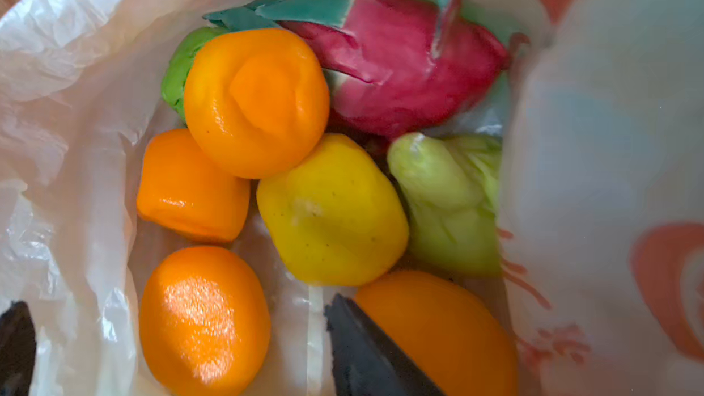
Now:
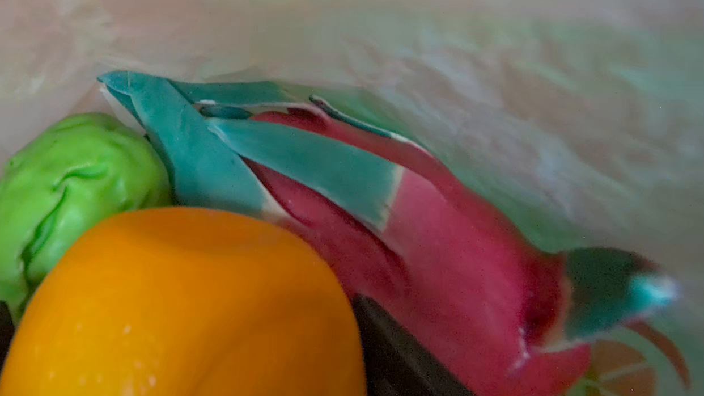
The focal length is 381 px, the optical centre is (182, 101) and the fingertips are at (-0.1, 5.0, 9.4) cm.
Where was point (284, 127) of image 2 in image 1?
out of view
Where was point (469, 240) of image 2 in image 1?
[395, 19]
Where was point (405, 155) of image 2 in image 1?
out of view
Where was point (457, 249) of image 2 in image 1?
[387, 25]
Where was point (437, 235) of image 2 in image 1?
[374, 21]
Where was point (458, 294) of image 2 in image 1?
[388, 45]
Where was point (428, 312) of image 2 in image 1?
[372, 56]
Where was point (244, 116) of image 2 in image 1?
[276, 3]
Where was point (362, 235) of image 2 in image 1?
[333, 33]
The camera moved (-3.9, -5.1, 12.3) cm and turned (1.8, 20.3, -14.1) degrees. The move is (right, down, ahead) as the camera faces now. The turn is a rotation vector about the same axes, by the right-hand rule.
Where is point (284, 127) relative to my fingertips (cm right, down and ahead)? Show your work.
Same point in image 1: out of view, so can't triangulate
Depth ≈ 12.5 cm
Right of the camera = (x - centre x) × depth / focal length = (284 - 182) × 12.5 / 381 = 3.3 cm
Down from the camera = (y - centre y) × depth / focal length = (127 - 101) × 12.5 / 381 = 0.9 cm
From the fingertips = (right, down, depth) - fingertips = (3.3, 0.9, 12.5) - (-0.1, 5.0, 9.4) = (3.4, -4.1, 3.1) cm
Between the fingers? no
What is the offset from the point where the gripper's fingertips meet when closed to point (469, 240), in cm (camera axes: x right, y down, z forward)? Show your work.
Same point in image 1: (395, 19)
Lens distortion: small
Without the rotation = (395, 19) rotated by (-1.8, -20.3, 14.1) degrees = (252, 73)
Shift in x = 252 - 469 = -217 px
Pixels from centre = 252 - 182 = 70 px
Depth = (focal length × move right - pixels from centre × move ahead) / shift = (381 × (-3.9) - 70 × 12.3) / (-217) = (-1485.9 - 861) / (-217) = -2346.9 / (-217) = 10.8 cm
Right of the camera ≈ 8.2 cm
Down from the camera ≈ 3.7 cm
From the fingertips = (right, down, depth) - fingertips = (8.2, 3.7, 10.8) - (-0.1, 5.0, 9.4) = (8.3, -1.3, 1.4) cm
Between the fingers? no
